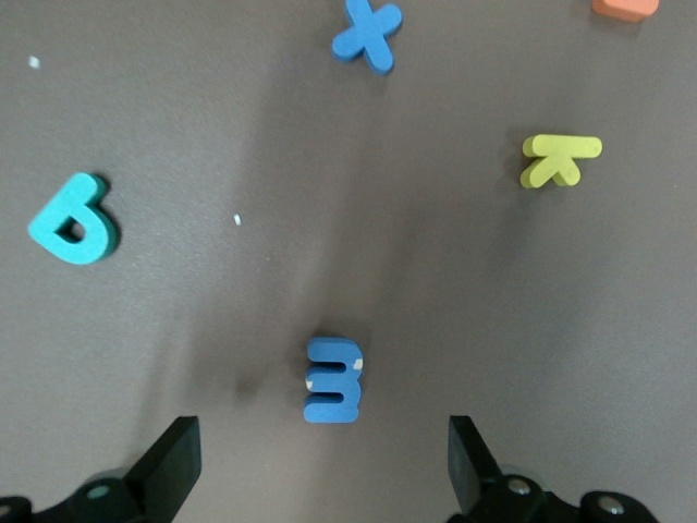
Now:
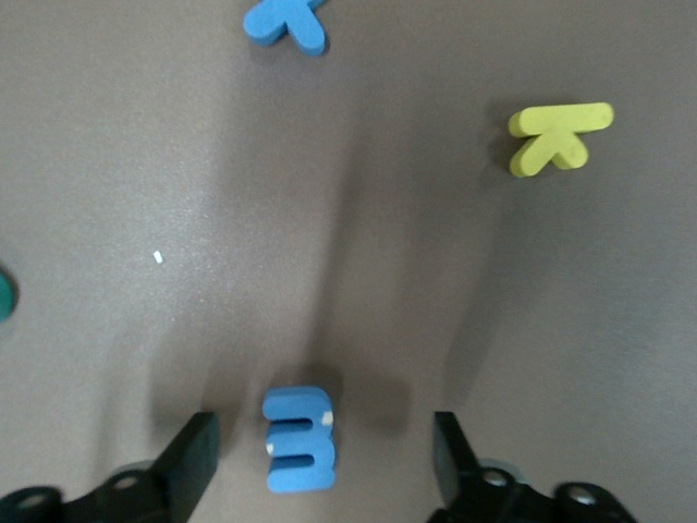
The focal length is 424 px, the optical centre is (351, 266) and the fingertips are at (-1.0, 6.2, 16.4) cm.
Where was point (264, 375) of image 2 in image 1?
[309, 325]
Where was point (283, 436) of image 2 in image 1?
[321, 375]
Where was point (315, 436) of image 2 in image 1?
[346, 378]
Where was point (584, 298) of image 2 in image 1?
[566, 289]
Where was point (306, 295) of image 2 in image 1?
[351, 265]
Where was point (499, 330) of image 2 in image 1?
[498, 308]
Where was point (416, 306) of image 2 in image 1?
[436, 282]
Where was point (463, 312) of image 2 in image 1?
[472, 290]
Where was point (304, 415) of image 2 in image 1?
[340, 360]
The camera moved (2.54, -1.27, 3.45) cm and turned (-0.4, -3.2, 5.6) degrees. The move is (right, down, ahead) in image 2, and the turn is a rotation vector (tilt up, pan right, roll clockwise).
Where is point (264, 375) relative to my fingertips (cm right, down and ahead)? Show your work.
Same point in image 1: (309, 325)
Lens distortion: small
With the camera's turn undone = (309, 325) rotated by (0.4, 3.2, -5.6) degrees = (339, 324)
Disparity in x = 339 - 264 = 75 px
Pixels from centre = 339 - 351 = -12 px
Depth = (focal length × move right - pixels from centre × move ahead) / disparity = (424 × 2.54 - (-12) × 3.45) / 75 = (1076.96 - (-41.4)) / 75 = 1118.36 / 75 = 14.9 cm
Right of the camera = (x - centre x) × depth / focal length = (264 - 351) × 14.9 / 424 = -3.1 cm
Down from the camera = (y - centre y) × depth / focal length = (375 - 266) × 14.9 / 424 = 3.8 cm
Offset = (right, down, depth) - fingertips = (-3.1, 3.8, 14.9) - (-1.0, 6.2, 16.4) = (-2.1, -2.4, -1.5) cm
Would closing now pinch that exact spot? no
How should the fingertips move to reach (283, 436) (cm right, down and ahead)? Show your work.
Same point in image 1: (321, 375)
Lens distortion: small
With the camera's turn undone = (321, 375) rotated by (0.4, 3.2, -5.6) degrees = (355, 373)
Disparity in x = 355 - 283 = 72 px
Pixels from centre = 355 - 351 = 4 px
Depth = (focal length × move right - pixels from centre × move ahead) / disparity = (424 × 2.54 - 4 × 3.45) / 72 = (1076.96 - 13.8) / 72 = 1063.16 / 72 = 14.8 cm
Right of the camera = (x - centre x) × depth / focal length = (283 - 351) × 14.8 / 424 = -2.4 cm
Down from the camera = (y - centre y) × depth / focal length = (436 - 266) × 14.8 / 424 = 5.9 cm
Offset = (right, down, depth) - fingertips = (-2.4, 5.9, 14.8) - (-1.0, 6.2, 16.4) = (-1.4, -0.3, -1.6) cm
Would closing now pinch that exact spot? yes
